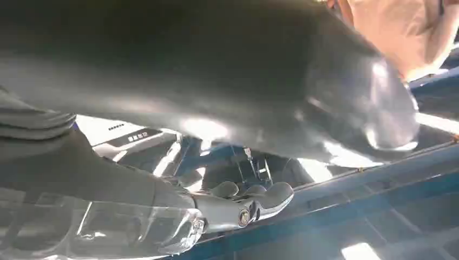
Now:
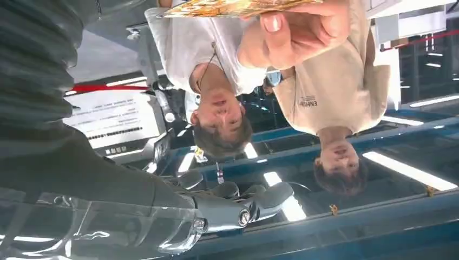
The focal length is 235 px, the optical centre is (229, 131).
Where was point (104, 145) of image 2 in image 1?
[127, 132]
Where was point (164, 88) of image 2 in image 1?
hidden
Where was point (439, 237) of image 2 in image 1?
out of view
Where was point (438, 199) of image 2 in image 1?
out of view
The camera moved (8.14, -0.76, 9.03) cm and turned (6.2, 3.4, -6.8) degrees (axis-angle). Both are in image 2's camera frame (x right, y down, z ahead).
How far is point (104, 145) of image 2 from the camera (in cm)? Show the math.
Same point in image 1: (127, 132)
Lens distortion: small
With the camera's turn undone = (127, 132) rotated by (-6.2, -3.4, 6.8) degrees = (109, 145)
Shift in x = 109 - 104 = 5 px, too small to triangulate
Estimated depth ≈ 652.6 cm
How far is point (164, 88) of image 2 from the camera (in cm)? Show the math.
Same point in image 1: hidden, so can't triangulate
Estimated depth ≈ 204.2 cm
